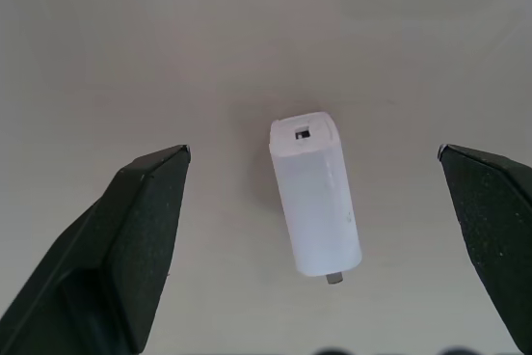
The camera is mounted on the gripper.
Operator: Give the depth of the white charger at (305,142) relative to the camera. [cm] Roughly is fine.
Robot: 13 centimetres or so.
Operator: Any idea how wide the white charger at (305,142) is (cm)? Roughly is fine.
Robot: Looks like 2 centimetres.
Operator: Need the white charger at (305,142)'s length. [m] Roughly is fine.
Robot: 0.07 metres.
